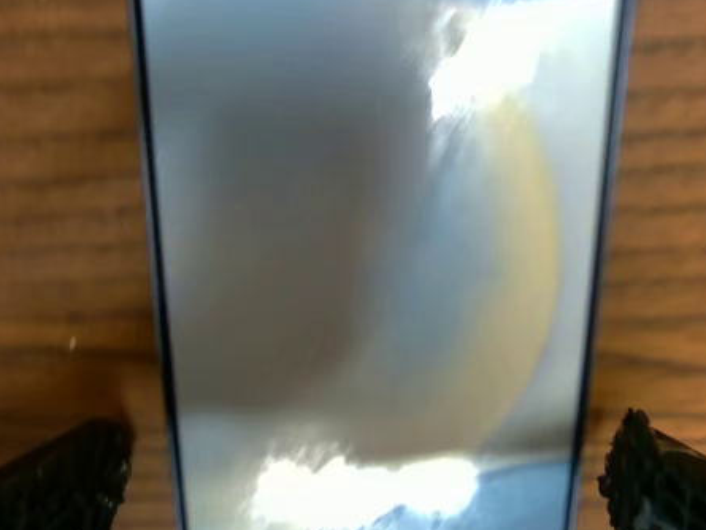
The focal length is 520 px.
What is the distance between the camera and pixel x=395, y=18? Round it. -> 3 in
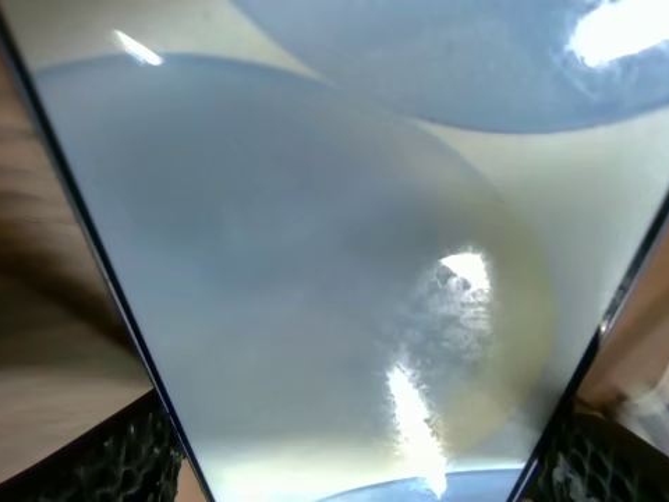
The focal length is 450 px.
What is the distance between the camera and pixel x=89, y=247? Round it. -> 3 in
